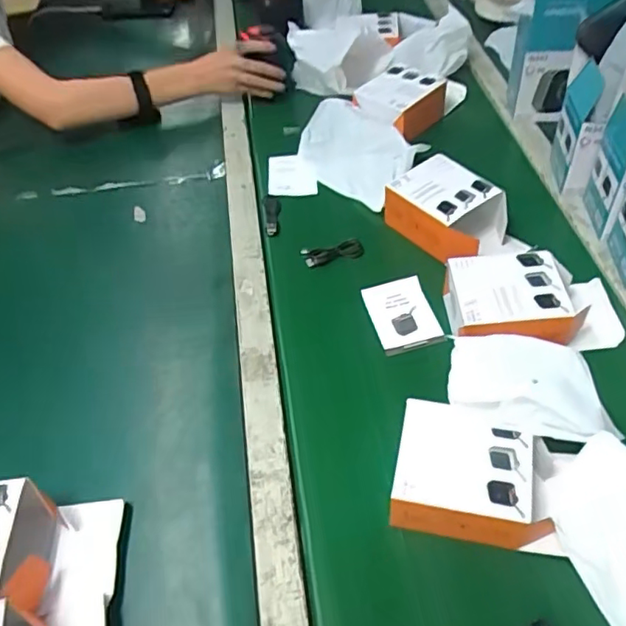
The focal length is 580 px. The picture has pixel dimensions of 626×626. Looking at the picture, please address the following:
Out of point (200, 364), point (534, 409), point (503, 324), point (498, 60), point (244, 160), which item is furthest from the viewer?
point (498, 60)

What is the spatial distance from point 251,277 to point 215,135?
340 millimetres

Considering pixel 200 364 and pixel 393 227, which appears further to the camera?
pixel 393 227

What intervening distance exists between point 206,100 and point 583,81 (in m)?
0.586

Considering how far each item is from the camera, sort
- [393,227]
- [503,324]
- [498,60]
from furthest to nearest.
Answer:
[498,60], [393,227], [503,324]

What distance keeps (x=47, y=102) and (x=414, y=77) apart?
0.601 m

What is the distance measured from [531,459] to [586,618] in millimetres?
125

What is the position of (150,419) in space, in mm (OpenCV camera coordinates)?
(-169, 112, 611)

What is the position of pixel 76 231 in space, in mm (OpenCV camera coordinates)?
(-354, -122, 885)

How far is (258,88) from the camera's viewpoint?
998 millimetres

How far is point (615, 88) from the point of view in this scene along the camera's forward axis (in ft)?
2.194

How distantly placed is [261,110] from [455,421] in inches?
26.85

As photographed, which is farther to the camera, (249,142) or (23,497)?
(249,142)

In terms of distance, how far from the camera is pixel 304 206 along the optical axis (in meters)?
0.840

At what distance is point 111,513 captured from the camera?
0.553 metres

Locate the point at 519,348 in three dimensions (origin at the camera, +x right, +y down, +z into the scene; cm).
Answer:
(17.8, 3.1, 49.9)

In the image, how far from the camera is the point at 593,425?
0.481m

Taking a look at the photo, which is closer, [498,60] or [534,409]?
[534,409]

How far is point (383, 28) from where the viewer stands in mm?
1056

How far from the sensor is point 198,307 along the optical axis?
731 millimetres

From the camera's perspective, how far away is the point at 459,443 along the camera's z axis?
0.503 m

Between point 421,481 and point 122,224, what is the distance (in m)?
0.585

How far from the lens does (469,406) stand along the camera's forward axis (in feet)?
1.693
